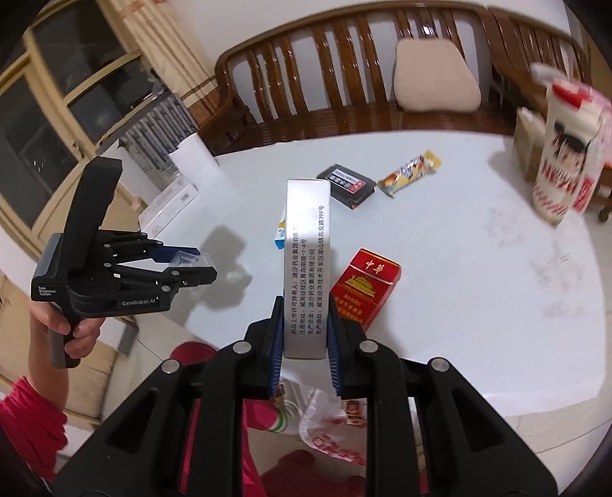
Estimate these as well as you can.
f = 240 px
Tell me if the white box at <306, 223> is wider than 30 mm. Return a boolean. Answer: False
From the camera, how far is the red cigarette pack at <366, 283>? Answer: About 0.245 m from the camera.
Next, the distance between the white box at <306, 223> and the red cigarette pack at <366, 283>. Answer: That's roughly 0.166 m.
